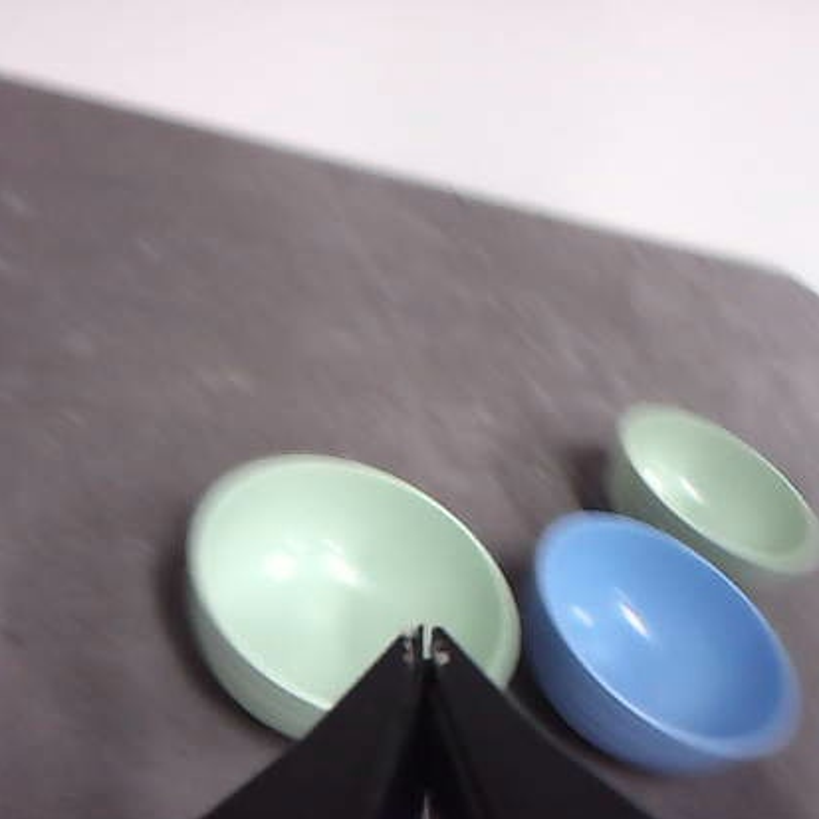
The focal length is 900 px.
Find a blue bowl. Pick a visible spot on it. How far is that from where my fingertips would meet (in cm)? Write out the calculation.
Where the fingertips would meet: at (422, 659), depth ≈ 13.3 cm
Blue bowl: at (653, 655), depth ≈ 47.5 cm
Ahead = object depth − fingertip depth = 47.5 − 13.3 = 34.2 cm
Right of the fingertips ≈ 12.1 cm
Down from the fingertips ≈ 6.7 cm
Distance = √(ahead² + right² + down²) = √(34.2² + 12.1² + 6.7²) = 36.9 cm
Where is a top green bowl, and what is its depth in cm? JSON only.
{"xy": [683, 474], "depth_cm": 61.7}
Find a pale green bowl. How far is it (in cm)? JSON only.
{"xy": [322, 556], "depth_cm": 41.7}
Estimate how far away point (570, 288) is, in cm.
83.2
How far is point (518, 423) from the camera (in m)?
0.616
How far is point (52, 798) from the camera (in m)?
0.302
